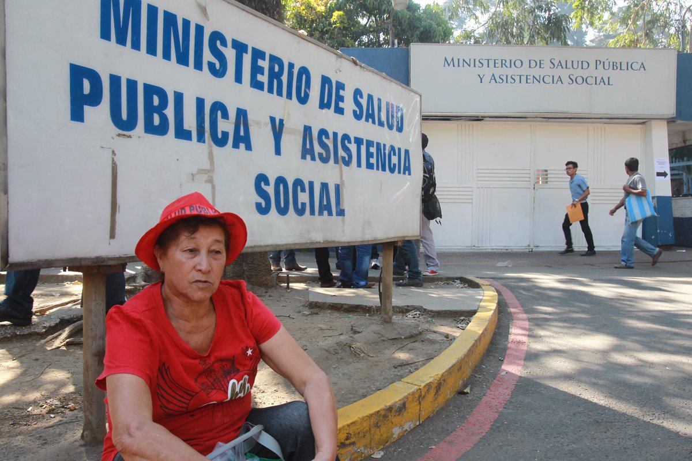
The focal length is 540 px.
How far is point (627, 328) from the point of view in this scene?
199 inches

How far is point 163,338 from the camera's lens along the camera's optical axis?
5.57 feet

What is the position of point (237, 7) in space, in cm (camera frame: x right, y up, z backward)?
(-57, 117, -285)

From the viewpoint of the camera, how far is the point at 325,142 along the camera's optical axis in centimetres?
363

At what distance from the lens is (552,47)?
11742 millimetres

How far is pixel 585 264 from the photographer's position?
31.7 feet

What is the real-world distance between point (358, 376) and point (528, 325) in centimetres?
242

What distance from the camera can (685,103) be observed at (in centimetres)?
1205

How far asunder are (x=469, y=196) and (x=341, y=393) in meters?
9.31

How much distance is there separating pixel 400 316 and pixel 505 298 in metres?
1.88

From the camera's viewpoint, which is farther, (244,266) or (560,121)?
(560,121)

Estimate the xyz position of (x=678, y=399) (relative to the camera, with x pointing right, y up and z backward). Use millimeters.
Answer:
(2042, -1036, -3348)

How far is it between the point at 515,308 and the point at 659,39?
29127mm

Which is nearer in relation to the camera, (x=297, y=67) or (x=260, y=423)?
(x=260, y=423)

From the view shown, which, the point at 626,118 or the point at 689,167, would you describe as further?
the point at 689,167

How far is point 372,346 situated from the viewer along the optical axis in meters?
4.10

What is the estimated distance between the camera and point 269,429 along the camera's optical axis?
189 cm

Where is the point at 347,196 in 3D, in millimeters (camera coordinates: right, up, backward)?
(10, 239, -3859)

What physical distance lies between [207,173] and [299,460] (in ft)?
4.60

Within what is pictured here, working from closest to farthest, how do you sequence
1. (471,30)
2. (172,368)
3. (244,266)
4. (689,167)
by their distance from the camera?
(172,368) < (244,266) < (689,167) < (471,30)

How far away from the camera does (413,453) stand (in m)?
2.74

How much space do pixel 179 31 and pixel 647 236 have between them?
11789mm

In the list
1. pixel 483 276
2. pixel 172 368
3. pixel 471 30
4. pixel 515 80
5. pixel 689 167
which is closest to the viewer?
pixel 172 368
